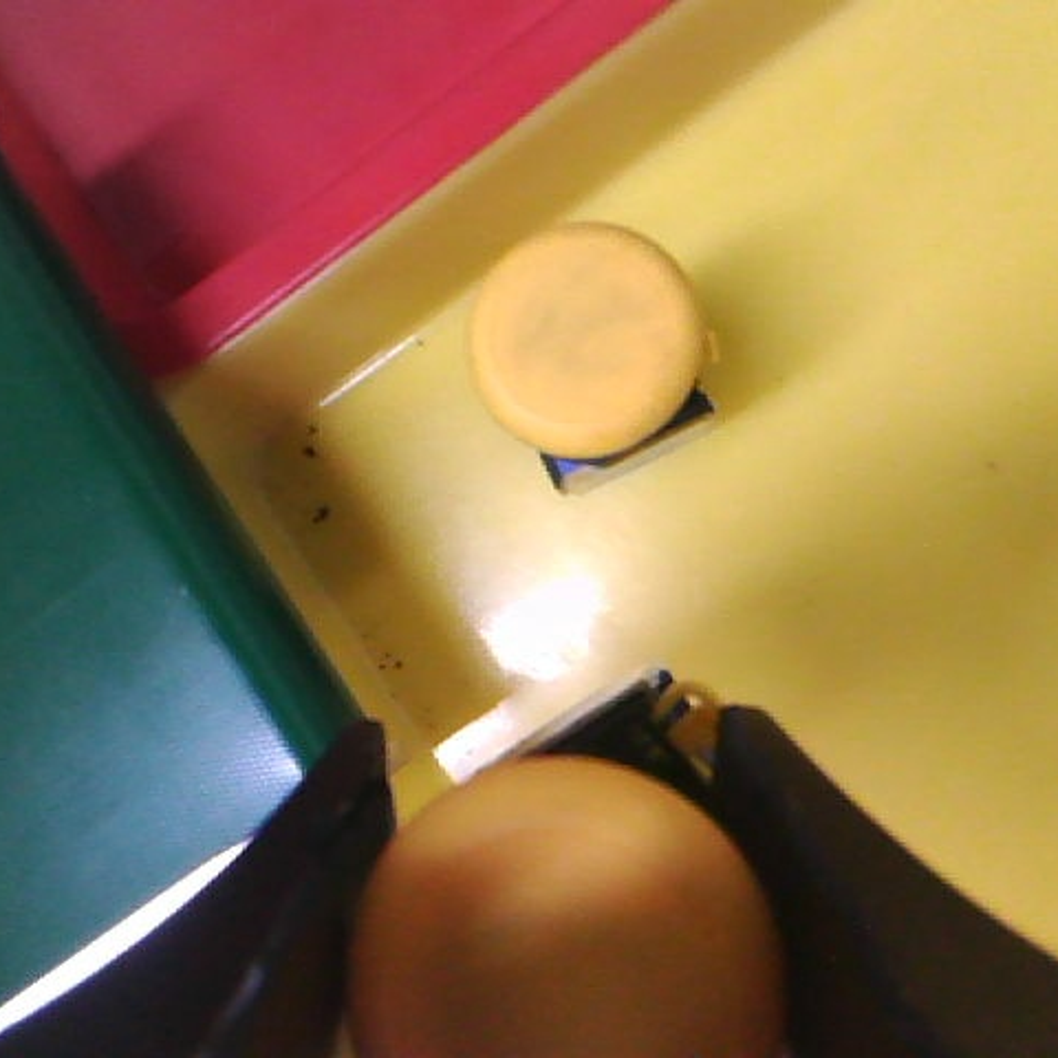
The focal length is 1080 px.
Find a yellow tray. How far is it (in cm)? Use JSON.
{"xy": [953, 538], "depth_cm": 22.3}
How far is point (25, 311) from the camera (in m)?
0.19
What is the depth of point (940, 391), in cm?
22.6
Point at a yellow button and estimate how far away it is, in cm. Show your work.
Pixel: (585, 320)
Opposite edges: (482, 392), (689, 288)
Size in pixels = sqrt((689 - 482)^2 + (392 - 288)^2) = 232 px
Physical size: about 3.6 cm
Distance = focal length * physical size / size in pixels = 1080 * 3.6 / 232 = 16.8 cm
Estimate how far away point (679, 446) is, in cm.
23.3
